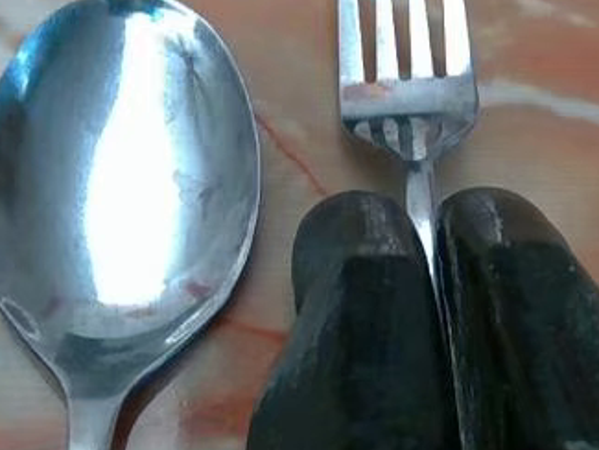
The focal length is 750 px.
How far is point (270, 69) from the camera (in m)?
0.13
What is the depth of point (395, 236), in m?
0.08
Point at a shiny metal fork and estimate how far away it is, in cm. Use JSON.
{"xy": [419, 115], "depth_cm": 13.5}
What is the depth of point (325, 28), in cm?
14.1
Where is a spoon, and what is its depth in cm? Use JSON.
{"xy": [117, 174], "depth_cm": 11.7}
